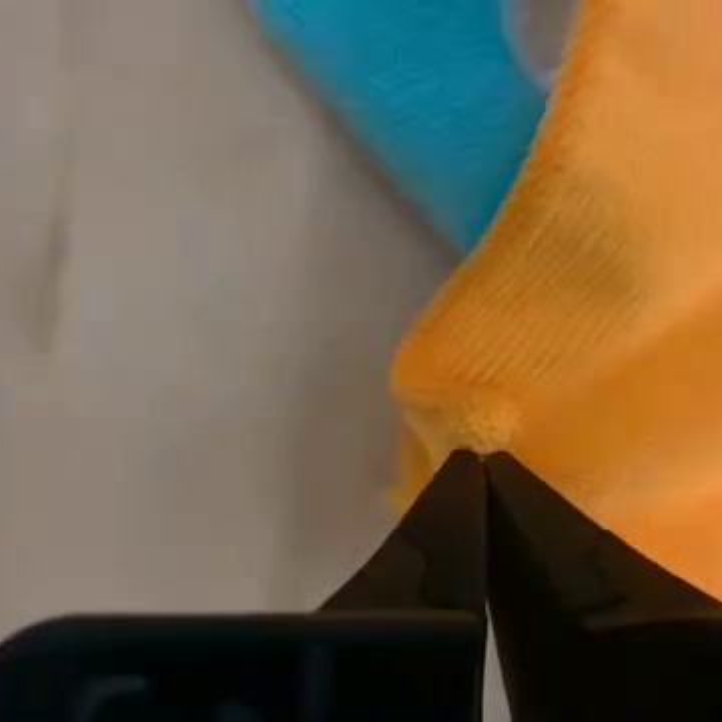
The sky blue towel at (408, 63) is, relative to the gripper in this image, on the left.
Gripper direction (vertical, image) to get away from the sky blue towel at (408, 63): down.
